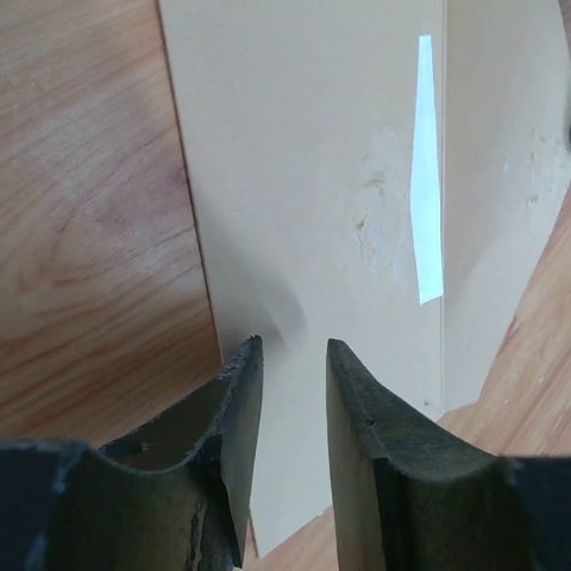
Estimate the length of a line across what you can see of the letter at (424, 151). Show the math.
Actual span ≈ 9.8 cm
Edges: (421, 35), (428, 301)
Apparent span = √((428 − 421)² + (301 − 35)²) = 266 px
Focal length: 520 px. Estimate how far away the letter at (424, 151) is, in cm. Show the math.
Depth = focal length × actual span / apparent span = 520 × 9.8 / 266 = 19.2 cm
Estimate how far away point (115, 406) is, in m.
0.128
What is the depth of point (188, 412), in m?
0.091
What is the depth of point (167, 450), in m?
0.072
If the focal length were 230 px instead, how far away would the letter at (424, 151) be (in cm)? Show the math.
Depth = focal length × actual span / apparent span = 230 × 9.8 / 266 = 8.5 cm
